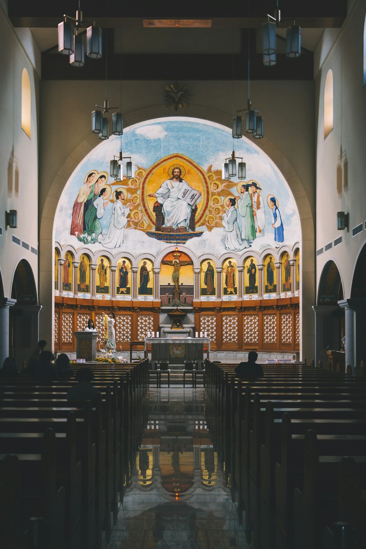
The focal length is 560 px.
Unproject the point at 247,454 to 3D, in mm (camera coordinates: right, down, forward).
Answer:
(801, 2234, 6926)

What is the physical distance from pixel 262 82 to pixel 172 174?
21.9 feet

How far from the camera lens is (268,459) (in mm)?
5363

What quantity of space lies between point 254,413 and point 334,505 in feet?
7.41

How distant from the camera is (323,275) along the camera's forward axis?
17.8 m

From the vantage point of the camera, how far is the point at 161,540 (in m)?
4.45

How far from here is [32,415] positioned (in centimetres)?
566

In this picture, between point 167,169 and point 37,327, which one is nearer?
point 37,327

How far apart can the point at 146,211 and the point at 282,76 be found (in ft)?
29.3

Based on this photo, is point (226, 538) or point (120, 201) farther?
point (120, 201)

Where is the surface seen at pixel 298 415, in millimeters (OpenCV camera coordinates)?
(1174, 1430, 5680)

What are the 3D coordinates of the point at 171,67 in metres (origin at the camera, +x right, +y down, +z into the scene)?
(-0.39, -6.97, 18.83)

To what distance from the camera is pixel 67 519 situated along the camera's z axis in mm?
4410

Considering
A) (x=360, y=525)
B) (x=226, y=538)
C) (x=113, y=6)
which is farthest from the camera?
(x=113, y=6)

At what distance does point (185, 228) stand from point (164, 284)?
277 cm

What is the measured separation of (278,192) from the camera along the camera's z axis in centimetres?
2192

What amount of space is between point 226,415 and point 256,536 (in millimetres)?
5034

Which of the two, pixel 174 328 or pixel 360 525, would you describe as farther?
pixel 174 328

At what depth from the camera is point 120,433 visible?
8.66 meters

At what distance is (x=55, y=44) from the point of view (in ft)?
60.9

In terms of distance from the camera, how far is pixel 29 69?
17547mm

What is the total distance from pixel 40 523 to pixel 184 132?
21134 millimetres

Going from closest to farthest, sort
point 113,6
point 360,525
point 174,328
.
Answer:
point 360,525 < point 113,6 < point 174,328
